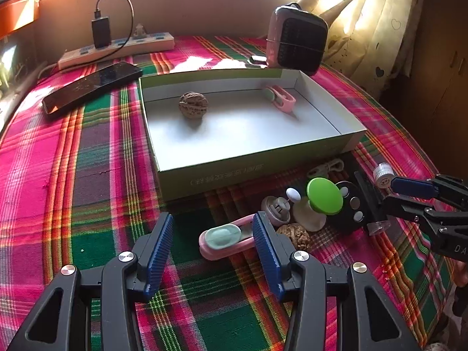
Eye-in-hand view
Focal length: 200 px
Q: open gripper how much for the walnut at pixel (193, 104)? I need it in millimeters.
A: ~30mm
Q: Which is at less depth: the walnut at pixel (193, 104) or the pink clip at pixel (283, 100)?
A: the walnut
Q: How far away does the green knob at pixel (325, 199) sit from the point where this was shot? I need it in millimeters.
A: ~132mm
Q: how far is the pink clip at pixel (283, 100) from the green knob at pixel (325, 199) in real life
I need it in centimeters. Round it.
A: ~15cm
